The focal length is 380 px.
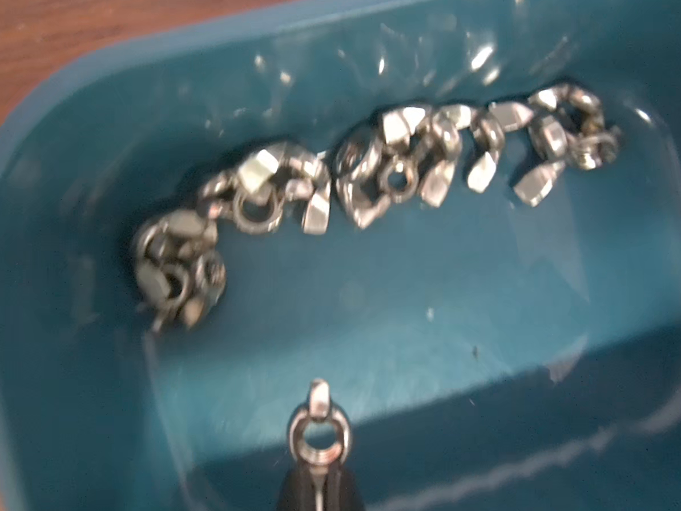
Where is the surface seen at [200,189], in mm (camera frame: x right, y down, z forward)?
(-49, -21, 130)

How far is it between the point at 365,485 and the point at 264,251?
0.305ft

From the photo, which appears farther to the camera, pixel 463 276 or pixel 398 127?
pixel 463 276

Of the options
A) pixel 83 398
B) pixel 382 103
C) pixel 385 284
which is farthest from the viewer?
pixel 385 284

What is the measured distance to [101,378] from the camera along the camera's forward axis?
0.11 m

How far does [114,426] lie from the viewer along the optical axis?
0.11m

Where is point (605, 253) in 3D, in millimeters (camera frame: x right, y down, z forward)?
(108, -1, 166)

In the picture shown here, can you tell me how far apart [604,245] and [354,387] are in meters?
0.12

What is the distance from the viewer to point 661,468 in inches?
6.08

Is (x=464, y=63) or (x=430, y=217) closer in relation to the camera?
(x=464, y=63)

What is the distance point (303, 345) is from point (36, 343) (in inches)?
3.33

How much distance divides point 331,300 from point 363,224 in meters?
0.03

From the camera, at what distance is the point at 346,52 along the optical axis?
0.10 metres

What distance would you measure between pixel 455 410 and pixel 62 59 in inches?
7.72

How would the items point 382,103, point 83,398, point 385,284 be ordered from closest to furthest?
point 83,398, point 382,103, point 385,284

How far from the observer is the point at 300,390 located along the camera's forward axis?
147 mm

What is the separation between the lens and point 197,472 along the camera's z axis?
0.14 m

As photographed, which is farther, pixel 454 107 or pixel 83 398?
pixel 454 107

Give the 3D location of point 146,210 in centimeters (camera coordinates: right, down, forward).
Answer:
(-6.6, -1.4, 12.7)

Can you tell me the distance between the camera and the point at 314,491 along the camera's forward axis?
0.08m

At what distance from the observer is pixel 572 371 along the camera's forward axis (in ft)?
0.54

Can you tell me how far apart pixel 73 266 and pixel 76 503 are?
0.06 m

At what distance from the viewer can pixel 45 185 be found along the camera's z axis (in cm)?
8.5
